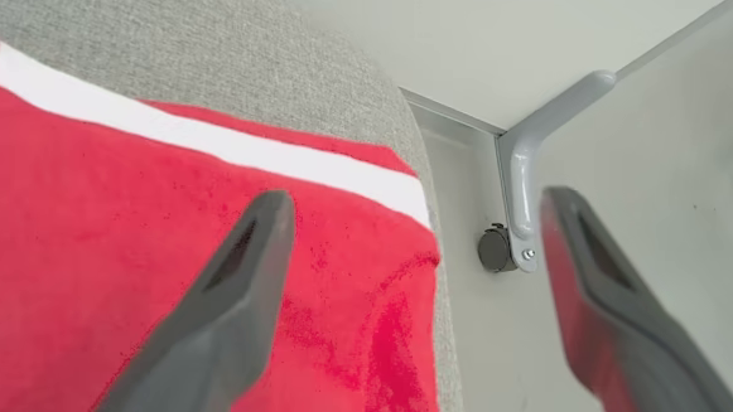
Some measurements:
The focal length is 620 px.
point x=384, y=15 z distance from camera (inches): 25
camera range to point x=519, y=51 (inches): 27
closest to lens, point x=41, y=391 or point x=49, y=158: point x=41, y=391
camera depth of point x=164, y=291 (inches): 6
